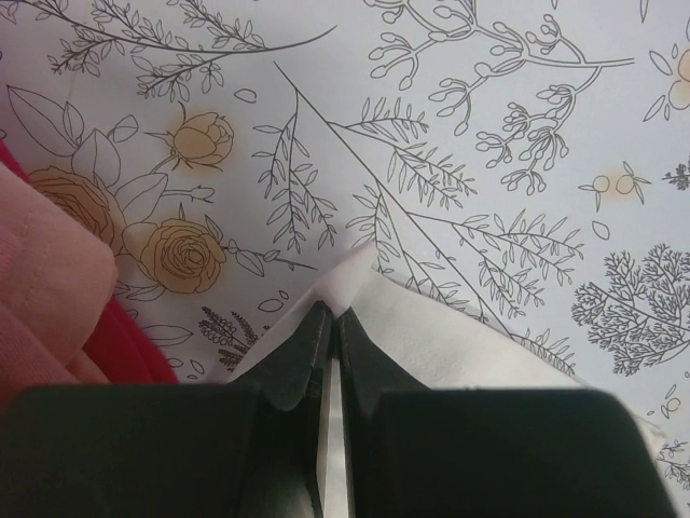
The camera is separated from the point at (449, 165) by fourteen centimetres.
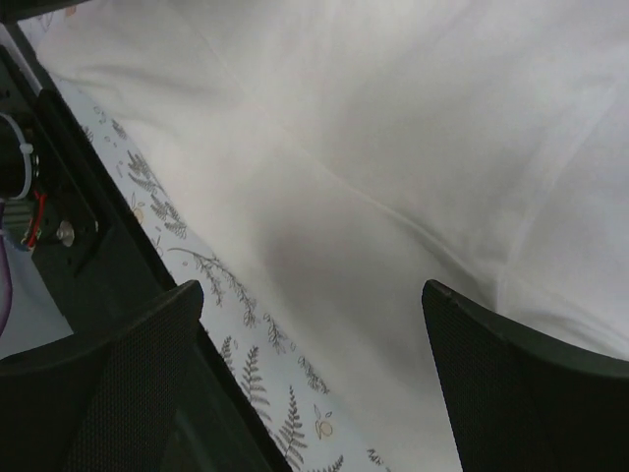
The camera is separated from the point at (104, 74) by twenty-four centimetres.
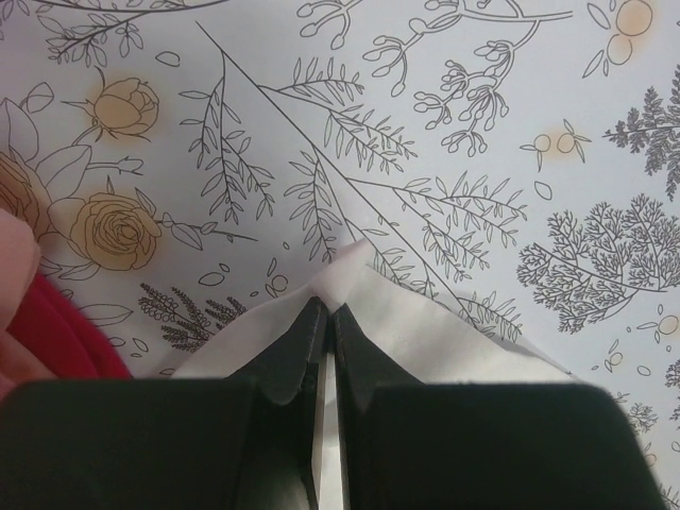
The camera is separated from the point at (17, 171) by thirteen centimetres.
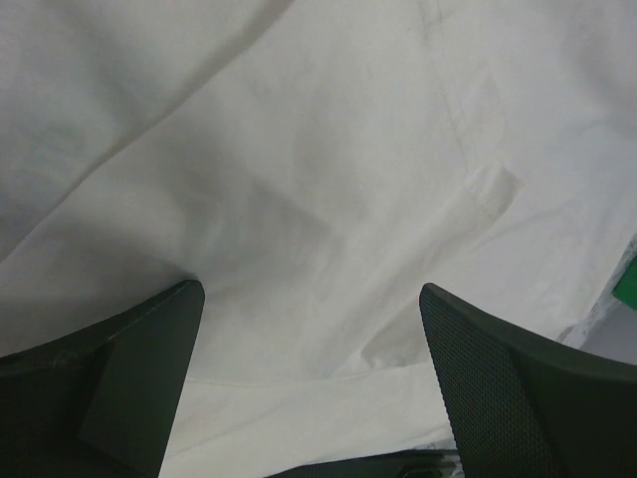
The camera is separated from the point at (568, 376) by six centimetres.
